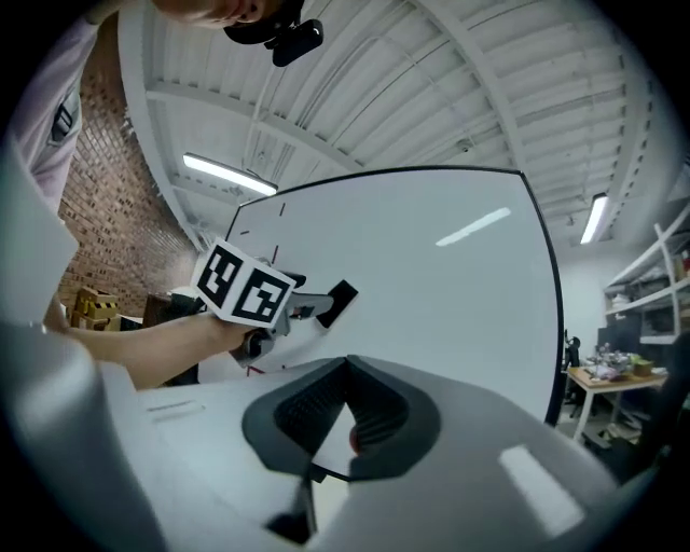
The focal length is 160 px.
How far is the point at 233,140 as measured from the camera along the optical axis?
1346mm

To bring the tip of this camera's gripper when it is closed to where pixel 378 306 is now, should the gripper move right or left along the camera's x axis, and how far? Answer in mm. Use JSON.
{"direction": "right", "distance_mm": 80}

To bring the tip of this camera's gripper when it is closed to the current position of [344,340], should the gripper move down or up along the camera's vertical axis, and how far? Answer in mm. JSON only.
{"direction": "down", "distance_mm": 92}

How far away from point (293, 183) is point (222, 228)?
2.475 metres

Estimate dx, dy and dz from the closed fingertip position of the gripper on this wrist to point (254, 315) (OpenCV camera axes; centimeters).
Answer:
(-8.9, -1.2, 4.9)

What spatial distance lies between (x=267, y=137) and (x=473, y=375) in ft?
7.650

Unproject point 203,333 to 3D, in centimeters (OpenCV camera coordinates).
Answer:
(-15.6, 6.3, 13.9)

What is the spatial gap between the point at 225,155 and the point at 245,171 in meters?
0.669

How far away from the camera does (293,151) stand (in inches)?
61.31

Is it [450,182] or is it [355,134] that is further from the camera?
[355,134]

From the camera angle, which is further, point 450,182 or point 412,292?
point 450,182

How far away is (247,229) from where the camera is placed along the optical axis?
63.2 centimetres

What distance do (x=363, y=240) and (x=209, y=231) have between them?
14.498 feet

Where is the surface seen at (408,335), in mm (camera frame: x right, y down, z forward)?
(127, 122, 312)

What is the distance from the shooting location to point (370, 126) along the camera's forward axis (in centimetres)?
120.5

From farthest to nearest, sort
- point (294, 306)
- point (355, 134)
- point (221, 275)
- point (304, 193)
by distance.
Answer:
point (355, 134) > point (304, 193) > point (294, 306) > point (221, 275)

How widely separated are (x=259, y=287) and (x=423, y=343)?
0.309 meters

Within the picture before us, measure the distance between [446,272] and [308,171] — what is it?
7.073ft

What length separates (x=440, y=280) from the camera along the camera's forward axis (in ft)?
1.049

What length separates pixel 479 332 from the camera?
0.262 m

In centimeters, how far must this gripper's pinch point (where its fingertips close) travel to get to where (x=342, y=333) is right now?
26.6

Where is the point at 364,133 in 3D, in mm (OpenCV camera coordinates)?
(184, -1399, 1278)

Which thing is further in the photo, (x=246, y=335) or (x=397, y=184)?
(x=397, y=184)

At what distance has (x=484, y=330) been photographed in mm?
259

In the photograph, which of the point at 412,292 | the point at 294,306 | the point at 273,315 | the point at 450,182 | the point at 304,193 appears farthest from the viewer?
the point at 304,193

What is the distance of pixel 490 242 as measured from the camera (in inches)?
11.75

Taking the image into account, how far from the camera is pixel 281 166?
5.841 ft
